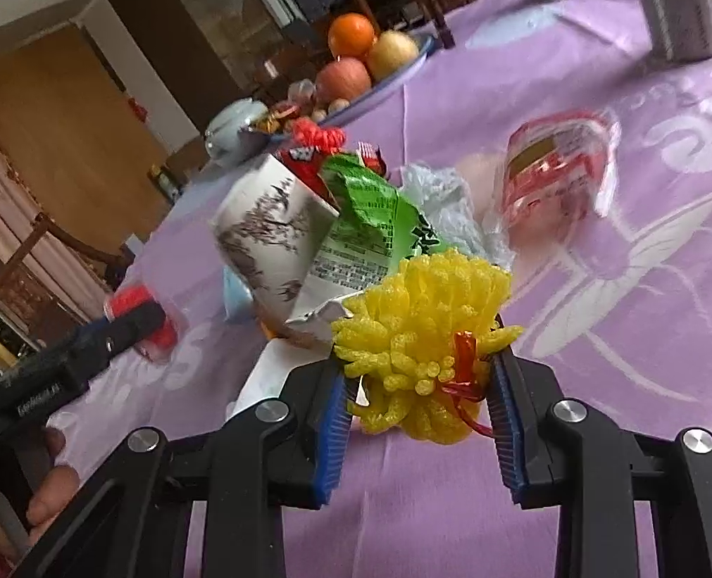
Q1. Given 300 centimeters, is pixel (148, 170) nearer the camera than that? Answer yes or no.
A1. yes

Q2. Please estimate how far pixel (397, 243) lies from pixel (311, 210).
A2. 6.5 centimeters

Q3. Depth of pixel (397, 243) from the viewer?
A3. 18.4 centimeters

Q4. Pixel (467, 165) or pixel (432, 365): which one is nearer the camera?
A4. pixel (432, 365)

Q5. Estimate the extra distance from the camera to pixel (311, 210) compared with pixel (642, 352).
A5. 8.2 centimeters

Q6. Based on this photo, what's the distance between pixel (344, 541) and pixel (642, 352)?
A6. 14.6 centimeters

